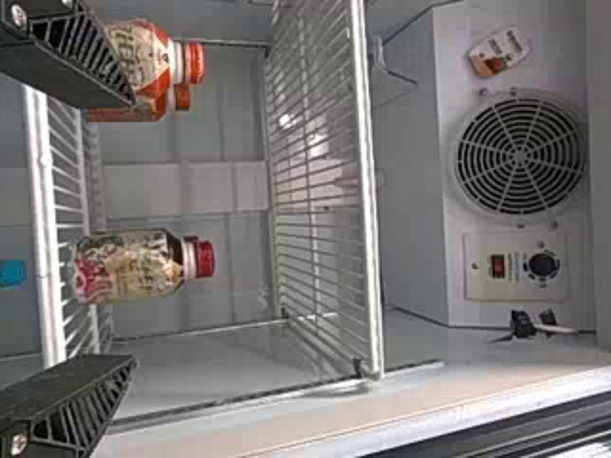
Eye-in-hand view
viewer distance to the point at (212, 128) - 721 mm
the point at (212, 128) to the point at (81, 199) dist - 302 mm
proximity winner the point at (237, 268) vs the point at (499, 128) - The point at (499, 128)
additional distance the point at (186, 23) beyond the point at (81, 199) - 133 mm
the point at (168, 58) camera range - 364 mm
